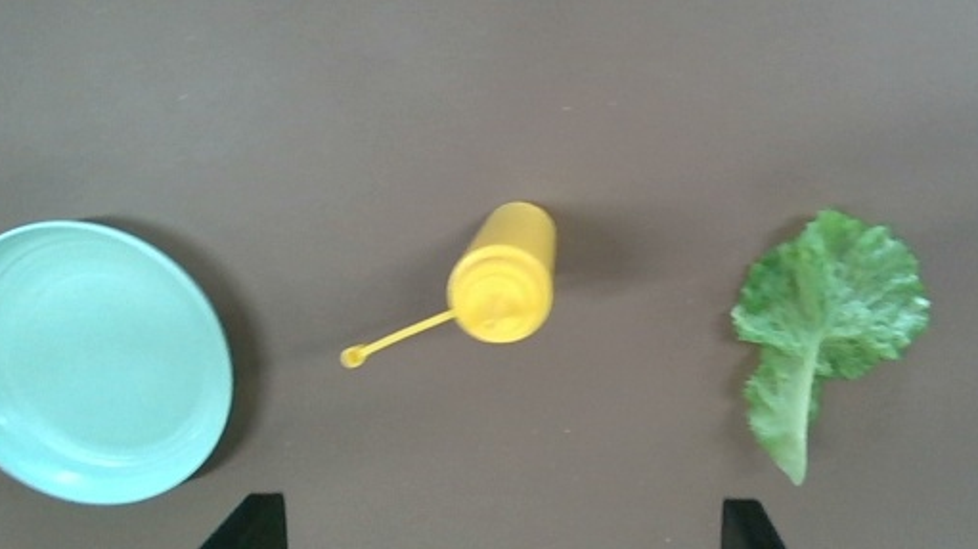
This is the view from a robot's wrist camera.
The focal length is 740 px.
Would a right-to-left scan of this photo reach the lettuce leaf @ (833,305) before the yellow squeeze bottle @ (502,289)?
Answer: yes
Turned upside down, would this picture show the lettuce leaf @ (833,305) on the gripper's right?
Answer: no
